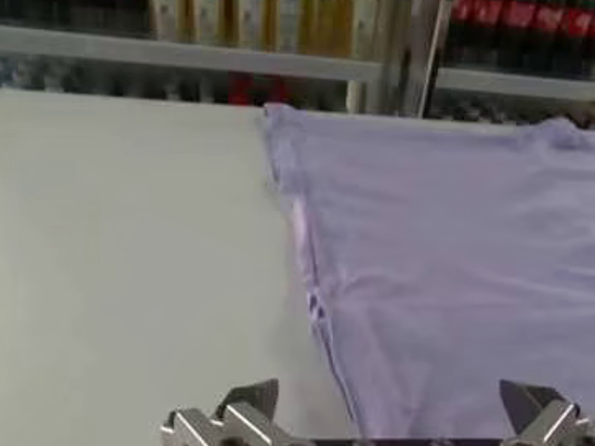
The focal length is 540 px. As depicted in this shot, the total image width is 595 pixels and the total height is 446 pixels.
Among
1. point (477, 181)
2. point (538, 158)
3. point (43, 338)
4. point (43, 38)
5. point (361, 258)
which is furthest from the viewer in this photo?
point (43, 38)

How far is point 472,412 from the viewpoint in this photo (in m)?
0.24

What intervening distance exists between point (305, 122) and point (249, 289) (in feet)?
0.89

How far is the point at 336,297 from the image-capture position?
314 millimetres

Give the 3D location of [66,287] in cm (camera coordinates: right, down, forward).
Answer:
(-12.3, 3.5, 30.5)

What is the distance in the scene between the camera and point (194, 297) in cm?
30.6

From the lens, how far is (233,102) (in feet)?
3.83

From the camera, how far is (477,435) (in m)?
0.23

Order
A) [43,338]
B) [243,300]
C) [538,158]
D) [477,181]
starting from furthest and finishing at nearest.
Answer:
[538,158] > [477,181] > [243,300] > [43,338]

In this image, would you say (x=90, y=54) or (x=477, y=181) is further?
(x=90, y=54)

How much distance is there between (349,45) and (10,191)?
0.83 meters

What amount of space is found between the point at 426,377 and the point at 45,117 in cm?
40.1

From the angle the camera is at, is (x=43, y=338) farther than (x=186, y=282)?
No

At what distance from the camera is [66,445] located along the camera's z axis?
22.0 centimetres

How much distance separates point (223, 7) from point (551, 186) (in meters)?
0.75

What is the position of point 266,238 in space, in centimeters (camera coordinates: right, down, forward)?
(-1.9, 1.1, 36.4)

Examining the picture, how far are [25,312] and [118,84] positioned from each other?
1063 millimetres

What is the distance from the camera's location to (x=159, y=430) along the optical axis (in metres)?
0.23

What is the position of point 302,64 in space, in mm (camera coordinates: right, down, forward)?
(13, -301, 1065)

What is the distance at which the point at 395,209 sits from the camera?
1.355ft

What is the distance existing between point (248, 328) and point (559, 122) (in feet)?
1.60

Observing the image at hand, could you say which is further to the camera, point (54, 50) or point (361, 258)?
point (54, 50)

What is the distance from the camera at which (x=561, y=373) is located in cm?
27.0
